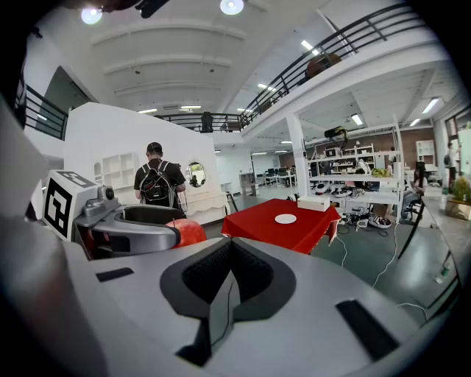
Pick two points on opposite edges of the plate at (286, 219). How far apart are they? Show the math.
Real size ≈ 15.8 cm
Opposite edges: (274, 219), (296, 219)
Size in pixels = 296 − 274 = 22 px
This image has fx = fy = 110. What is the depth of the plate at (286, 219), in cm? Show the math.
Depth = focal length × real size ÷ size in pixels = 110 × 15.8 ÷ 22 = 79.0 cm
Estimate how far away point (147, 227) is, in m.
0.106
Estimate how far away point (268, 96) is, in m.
3.258
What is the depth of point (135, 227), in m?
0.099
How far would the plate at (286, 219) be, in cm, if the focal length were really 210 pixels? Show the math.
Depth = focal length × real size ÷ size in pixels = 210 × 15.8 ÷ 22 = 150.8 cm
